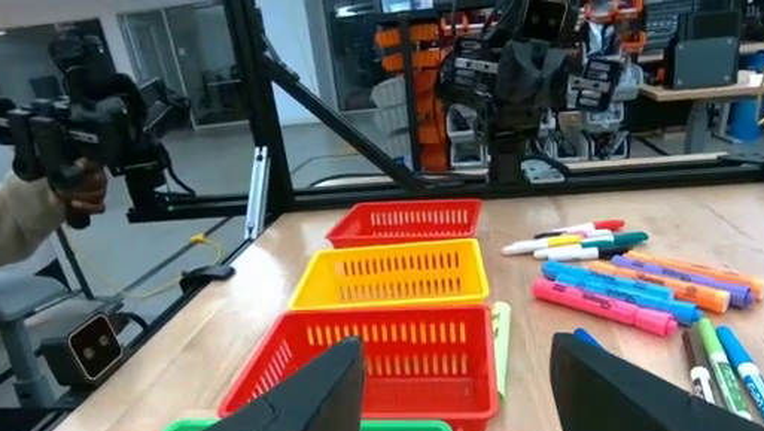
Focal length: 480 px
What's nearer the fingertips, the orange marker located at (700, 296) or the green marker located at (727, 382)? Answer in a sentence.
Considering the orange marker located at (700, 296) and the green marker located at (727, 382), the one nearest the gripper tips turns out to be the green marker.

from the fingertips, is the purple marker located at (740, 293) under 710 mm away
Yes

